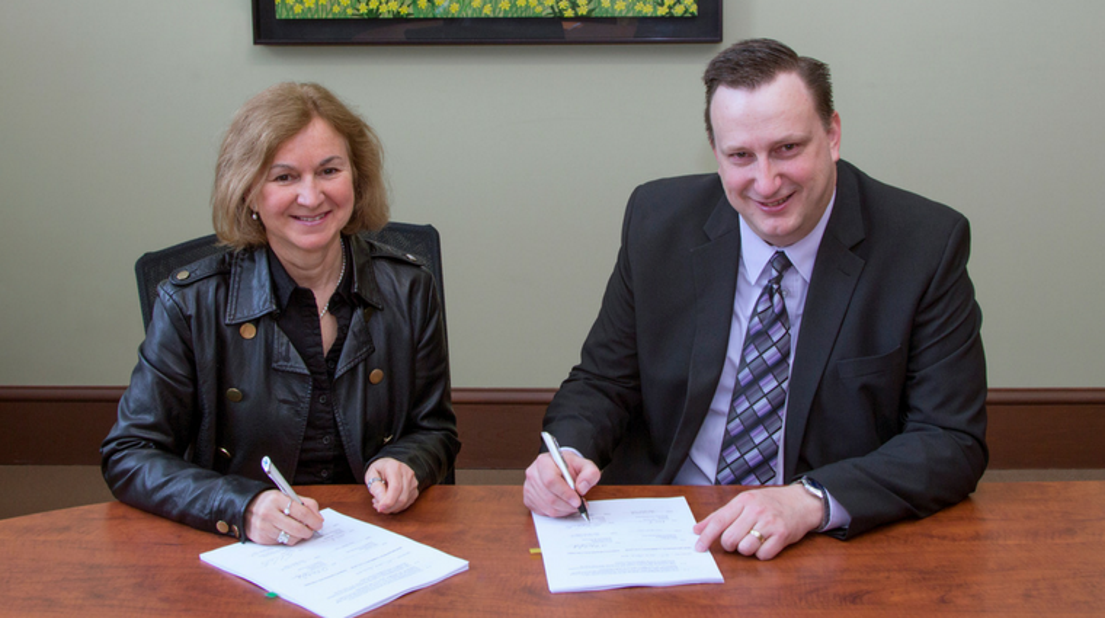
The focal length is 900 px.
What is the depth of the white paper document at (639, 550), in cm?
126.9
